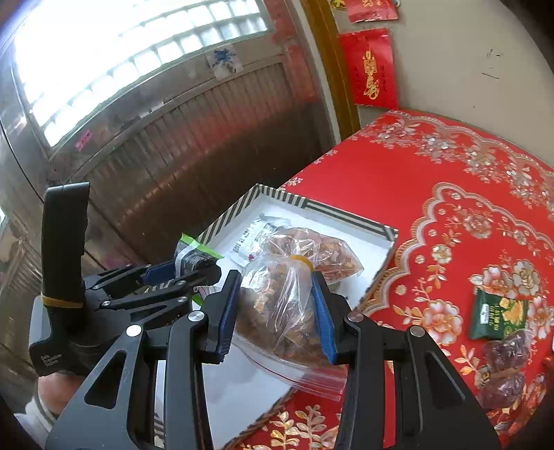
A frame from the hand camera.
In this picture, how far from the camera is the surface at (160, 300)?
[A] 7.8 cm
[B] 12.4 cm
Answer: [B] 12.4 cm
Along the viewing direction, how far away is the surface at (329, 62)?
[A] 49.4 cm
[B] 497.3 cm
[C] 106.7 cm
[D] 230.4 cm
Answer: [A] 49.4 cm
Find the distance between the surface at (126, 251) and the camera.
[A] 43.7 cm
[B] 24.0 cm
Answer: [A] 43.7 cm
What's the spatial distance between the surface at (126, 251) and the surface at (180, 118)?
[A] 62.6 cm
[B] 208.3 cm
[C] 114.2 cm
[D] 34.4 cm
Answer: [D] 34.4 cm
